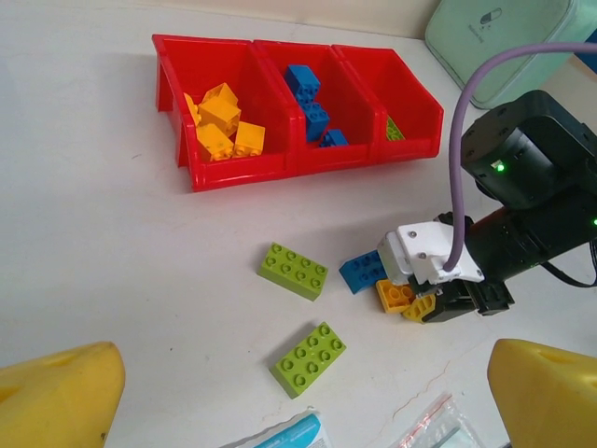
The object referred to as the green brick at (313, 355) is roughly 6.5cm long.
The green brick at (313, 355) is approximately 3.0cm in width.
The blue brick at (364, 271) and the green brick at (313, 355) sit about 11.1cm from each other.
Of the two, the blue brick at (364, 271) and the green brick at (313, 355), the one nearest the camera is the green brick.
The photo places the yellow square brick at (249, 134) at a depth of 42.2cm.
